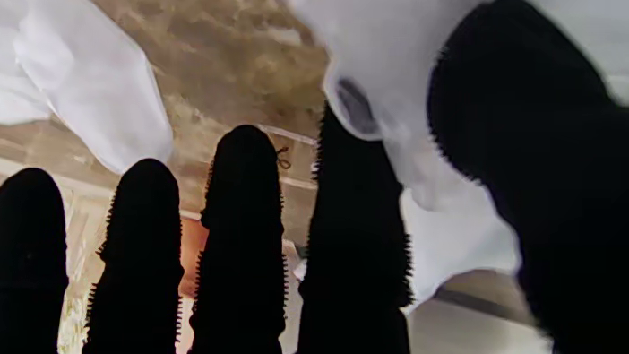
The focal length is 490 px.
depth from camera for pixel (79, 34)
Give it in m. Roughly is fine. 0.12 meters
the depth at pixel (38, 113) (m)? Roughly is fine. 0.18 meters
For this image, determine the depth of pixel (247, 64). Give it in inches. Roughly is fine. 6 inches
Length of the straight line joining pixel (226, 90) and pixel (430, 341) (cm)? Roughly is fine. 38 centimeters
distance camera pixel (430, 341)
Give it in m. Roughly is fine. 0.47 meters
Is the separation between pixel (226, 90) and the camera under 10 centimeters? no
